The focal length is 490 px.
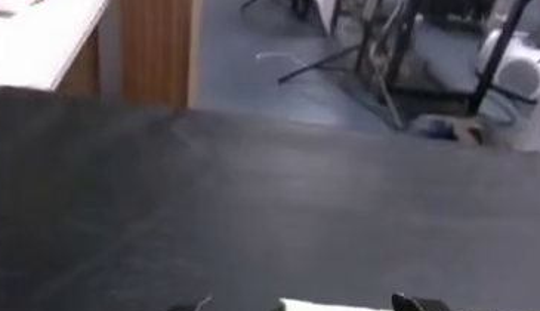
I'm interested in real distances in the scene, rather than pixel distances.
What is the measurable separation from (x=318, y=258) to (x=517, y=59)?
8.635 feet

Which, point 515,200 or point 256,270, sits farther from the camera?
point 515,200

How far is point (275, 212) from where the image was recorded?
1.173 ft

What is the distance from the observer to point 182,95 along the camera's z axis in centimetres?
94.5

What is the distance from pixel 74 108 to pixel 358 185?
9.87 inches

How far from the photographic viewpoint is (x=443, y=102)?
2.518 m

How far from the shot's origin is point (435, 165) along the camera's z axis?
17.67 inches

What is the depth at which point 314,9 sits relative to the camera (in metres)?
3.343

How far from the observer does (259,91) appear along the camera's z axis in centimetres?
228.5

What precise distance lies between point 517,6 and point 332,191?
7.062ft

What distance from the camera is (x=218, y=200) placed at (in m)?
0.358

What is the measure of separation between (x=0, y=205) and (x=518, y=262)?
1.212 ft

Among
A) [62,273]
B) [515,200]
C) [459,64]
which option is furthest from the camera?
[459,64]

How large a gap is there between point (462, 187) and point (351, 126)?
5.650 feet

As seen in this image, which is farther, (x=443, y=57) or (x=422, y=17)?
(x=422, y=17)

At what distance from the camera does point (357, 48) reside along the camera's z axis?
240.0cm

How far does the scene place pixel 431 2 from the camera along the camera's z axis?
377.4 centimetres

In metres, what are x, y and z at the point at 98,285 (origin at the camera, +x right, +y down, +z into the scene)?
(-0.099, 0.075, 0.280)

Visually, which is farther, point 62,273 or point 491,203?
point 491,203

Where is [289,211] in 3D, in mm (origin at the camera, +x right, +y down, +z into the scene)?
(15, 42, 361)

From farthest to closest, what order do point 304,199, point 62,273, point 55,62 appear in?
1. point 55,62
2. point 304,199
3. point 62,273

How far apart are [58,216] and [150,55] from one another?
707 millimetres

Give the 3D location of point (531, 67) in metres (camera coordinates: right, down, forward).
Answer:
(1.417, -0.474, 2.609)
